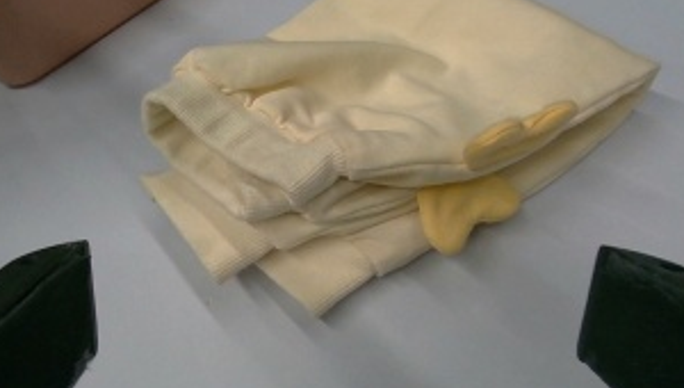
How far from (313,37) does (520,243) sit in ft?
0.496

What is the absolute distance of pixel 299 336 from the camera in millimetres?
211

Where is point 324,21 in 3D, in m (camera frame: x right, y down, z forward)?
(-0.010, -0.096, 0.282)

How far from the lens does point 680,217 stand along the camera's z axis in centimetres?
21.7

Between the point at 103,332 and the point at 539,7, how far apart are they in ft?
0.861

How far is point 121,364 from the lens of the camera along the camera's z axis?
8.51 inches

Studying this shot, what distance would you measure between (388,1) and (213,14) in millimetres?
161

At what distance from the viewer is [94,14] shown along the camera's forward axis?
1.221 ft

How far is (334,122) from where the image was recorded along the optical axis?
8.45 inches

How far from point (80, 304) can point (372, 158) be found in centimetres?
13.1

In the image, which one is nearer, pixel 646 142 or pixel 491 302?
pixel 491 302

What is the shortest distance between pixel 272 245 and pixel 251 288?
2.9 cm

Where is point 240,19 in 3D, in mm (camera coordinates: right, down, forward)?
(-76, -130, 369)

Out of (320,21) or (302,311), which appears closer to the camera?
(302,311)

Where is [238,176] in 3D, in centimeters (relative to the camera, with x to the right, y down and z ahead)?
(-4.4, -0.7, 20.5)

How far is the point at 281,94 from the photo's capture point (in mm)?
224

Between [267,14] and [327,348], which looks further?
[267,14]

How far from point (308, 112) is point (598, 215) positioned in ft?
0.432

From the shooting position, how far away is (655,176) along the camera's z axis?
9.08 inches

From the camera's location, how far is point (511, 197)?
21.7 cm

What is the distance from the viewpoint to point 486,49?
25.7cm

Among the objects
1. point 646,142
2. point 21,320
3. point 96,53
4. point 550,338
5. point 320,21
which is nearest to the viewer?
point 21,320

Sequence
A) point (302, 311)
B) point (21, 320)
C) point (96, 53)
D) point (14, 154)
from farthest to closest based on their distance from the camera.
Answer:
point (96, 53)
point (14, 154)
point (302, 311)
point (21, 320)
